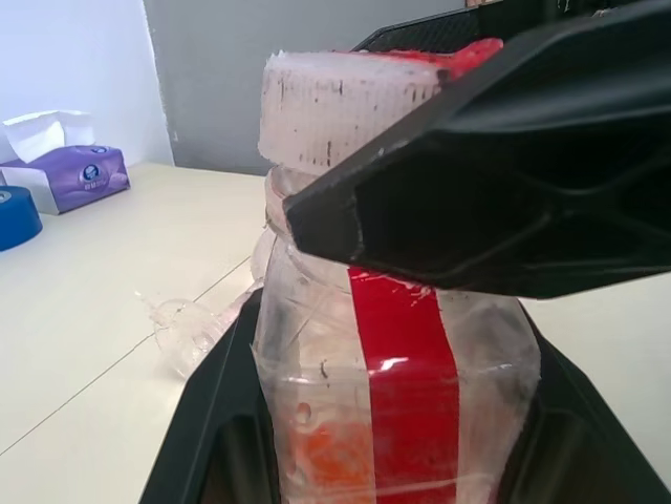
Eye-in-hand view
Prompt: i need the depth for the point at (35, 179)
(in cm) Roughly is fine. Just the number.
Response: 51

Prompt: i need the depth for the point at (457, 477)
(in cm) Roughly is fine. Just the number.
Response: 6

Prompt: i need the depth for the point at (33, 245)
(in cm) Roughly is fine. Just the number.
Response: 46

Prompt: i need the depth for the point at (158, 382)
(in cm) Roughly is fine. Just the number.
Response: 27

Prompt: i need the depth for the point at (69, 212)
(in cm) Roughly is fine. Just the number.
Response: 54

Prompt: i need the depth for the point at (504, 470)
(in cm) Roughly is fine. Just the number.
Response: 6

